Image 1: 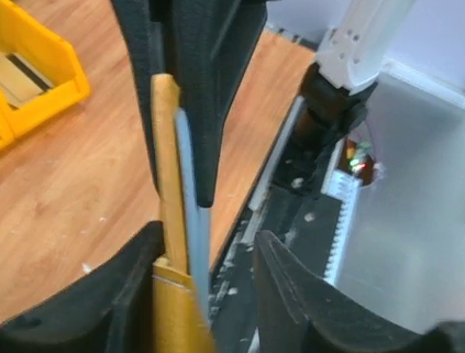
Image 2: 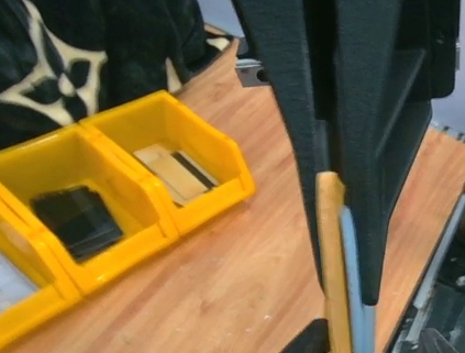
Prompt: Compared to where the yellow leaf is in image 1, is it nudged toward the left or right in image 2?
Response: Right

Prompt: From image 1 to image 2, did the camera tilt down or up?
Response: Up

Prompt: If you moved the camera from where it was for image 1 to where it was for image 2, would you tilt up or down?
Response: Up

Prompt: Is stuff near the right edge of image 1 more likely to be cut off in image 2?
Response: Yes

